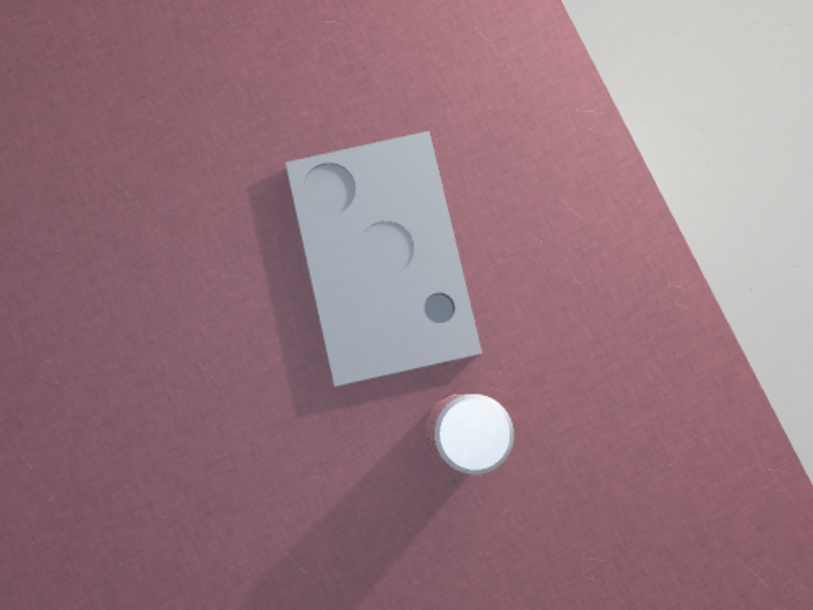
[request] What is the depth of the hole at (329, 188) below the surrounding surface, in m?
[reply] 0.007 meters
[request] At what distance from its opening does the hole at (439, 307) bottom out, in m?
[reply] 0.019 meters
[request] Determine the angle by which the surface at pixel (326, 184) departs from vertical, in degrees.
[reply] 90 deg
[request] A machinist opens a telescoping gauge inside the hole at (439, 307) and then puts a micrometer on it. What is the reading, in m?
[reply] 0.029 meters
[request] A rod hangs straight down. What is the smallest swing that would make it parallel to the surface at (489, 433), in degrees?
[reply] 90 deg
